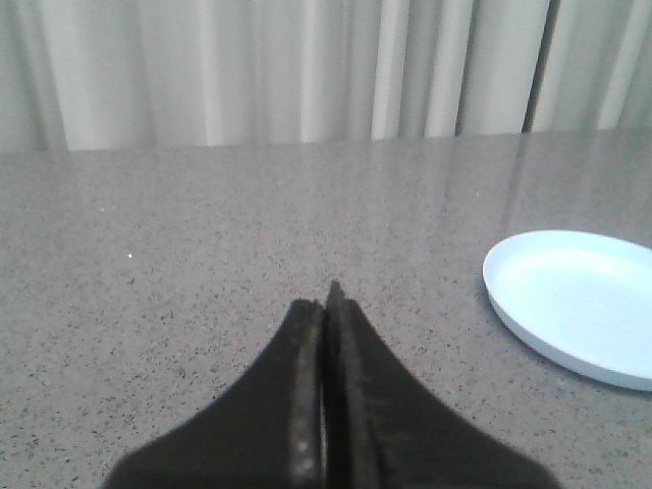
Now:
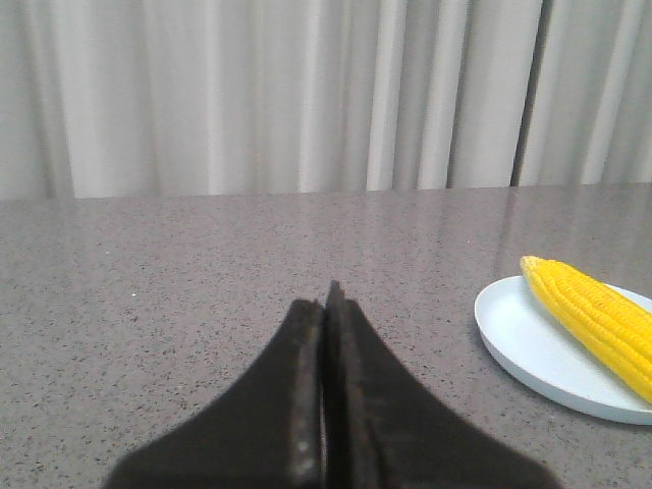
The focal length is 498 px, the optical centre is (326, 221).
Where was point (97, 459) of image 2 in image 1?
[94, 432]
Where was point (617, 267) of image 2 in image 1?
[633, 220]
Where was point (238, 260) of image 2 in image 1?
[238, 217]
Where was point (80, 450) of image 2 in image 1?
[77, 422]
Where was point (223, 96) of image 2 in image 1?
[218, 39]
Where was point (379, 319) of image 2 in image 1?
[383, 280]
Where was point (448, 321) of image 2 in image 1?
[455, 281]
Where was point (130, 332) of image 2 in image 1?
[127, 296]
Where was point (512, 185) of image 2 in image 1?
[525, 132]
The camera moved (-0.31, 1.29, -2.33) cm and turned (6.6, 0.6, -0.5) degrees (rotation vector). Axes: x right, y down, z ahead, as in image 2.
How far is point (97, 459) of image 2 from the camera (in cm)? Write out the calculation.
In image 1: (94, 432)
Lens distortion: small
Without the rotation = (94, 432) rotated by (-6.6, -0.6, 0.5) degrees = (72, 503)
Shift in y = 503 - 459 = 44 px
Pixels from centre = 503 - 221 = 282 px
Depth = (focal length * move down - pixels from centre * move ahead) / shift = (498 * 1.29 - 282 * (-2.33)) / 44 = (642.42 - (-657.06)) / 44 = 1299.48 / 44 = 29.5 cm
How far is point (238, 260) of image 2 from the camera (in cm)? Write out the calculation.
In image 1: (238, 217)
Lens distortion: small
Without the rotation = (238, 217) rotated by (-6.6, -0.6, 0.5) degrees = (232, 274)
Shift in y = 274 - 260 = 14 px
Pixels from centre = 274 - 221 = 53 px
Depth = (focal length * move down - pixels from centre * move ahead) / shift = (498 * 1.29 - 53 * (-2.33)) / 14 = (642.42 - (-123.49)) / 14 = 765.91 / 14 = 54.7 cm
